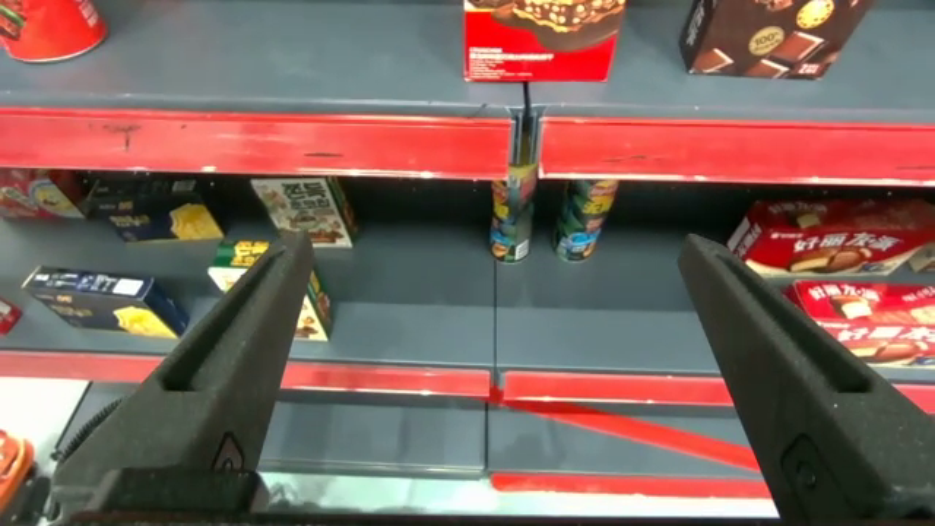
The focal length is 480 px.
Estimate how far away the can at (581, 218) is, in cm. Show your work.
True size ≈ 6.2 cm
Opposite edges: (561, 213), (602, 224)
Size in pixels = √((602 - 561)² + (224 - 213)²) = 42 px
Distance from the camera = focal length · true size / size in pixels = 480 · 6.2 / 42 = 70.9 cm
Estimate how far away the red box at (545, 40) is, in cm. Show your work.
True size ≈ 10.4 cm
Opposite edges: (465, 40), (615, 40)
Size in pixels = 615 - 465 = 150 px
Distance from the camera = focal length · true size / size in pixels = 480 · 10.4 / 150 = 33.3 cm
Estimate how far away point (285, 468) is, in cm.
102.2
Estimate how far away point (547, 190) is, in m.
0.811
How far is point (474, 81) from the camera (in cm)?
34.2
